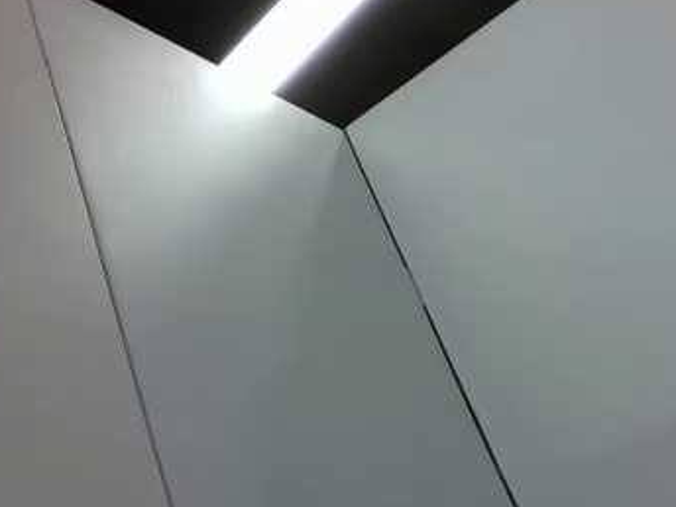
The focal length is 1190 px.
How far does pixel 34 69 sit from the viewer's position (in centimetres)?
87.7

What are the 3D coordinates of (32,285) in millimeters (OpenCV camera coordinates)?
(-185, 19, 718)

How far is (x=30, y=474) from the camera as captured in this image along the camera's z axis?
0.619 meters

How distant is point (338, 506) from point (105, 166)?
0.298 meters

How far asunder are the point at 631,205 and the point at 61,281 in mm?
556

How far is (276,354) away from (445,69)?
0.499 metres

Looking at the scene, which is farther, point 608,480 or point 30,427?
point 608,480

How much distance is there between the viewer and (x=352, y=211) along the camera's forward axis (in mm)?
1189

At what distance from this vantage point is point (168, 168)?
947 millimetres

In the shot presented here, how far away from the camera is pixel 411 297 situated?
1170 mm

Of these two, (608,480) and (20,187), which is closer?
(20,187)

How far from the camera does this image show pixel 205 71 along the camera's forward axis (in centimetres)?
112.1

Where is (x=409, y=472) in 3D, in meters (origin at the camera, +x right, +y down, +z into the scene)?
(0.057, 0.174, 0.942)

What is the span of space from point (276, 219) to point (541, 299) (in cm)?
25.7

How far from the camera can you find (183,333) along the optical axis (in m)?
0.816

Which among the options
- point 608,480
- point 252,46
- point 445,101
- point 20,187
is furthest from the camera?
point 252,46

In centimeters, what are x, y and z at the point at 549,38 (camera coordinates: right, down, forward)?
(20.7, -21.1, 121.5)

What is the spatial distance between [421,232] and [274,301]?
1.020 ft

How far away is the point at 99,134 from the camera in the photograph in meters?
0.895

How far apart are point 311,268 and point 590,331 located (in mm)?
252

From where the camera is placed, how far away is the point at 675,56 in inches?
44.02

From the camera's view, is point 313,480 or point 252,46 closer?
point 313,480

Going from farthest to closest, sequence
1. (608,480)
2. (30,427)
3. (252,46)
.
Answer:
1. (252,46)
2. (608,480)
3. (30,427)
